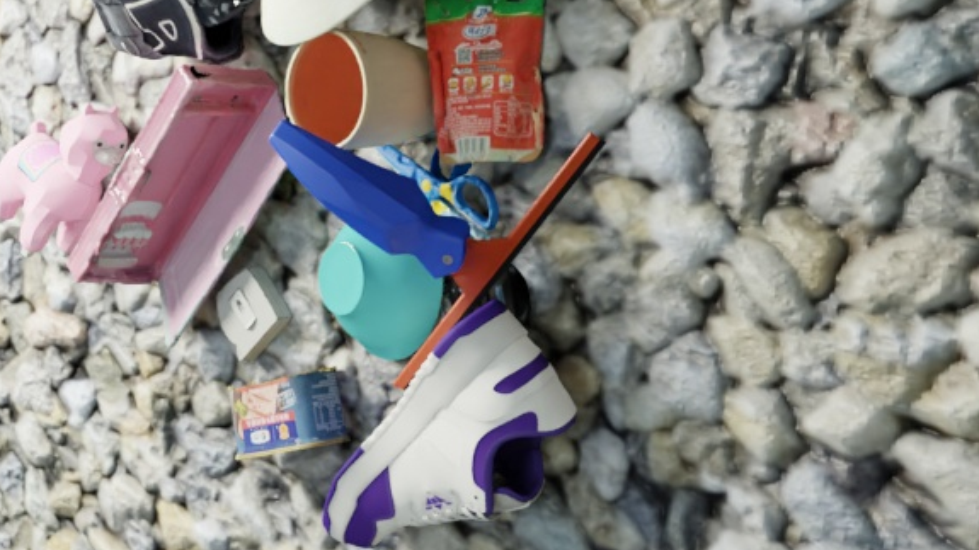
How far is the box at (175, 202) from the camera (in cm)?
127.2
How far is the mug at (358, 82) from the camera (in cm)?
113.1
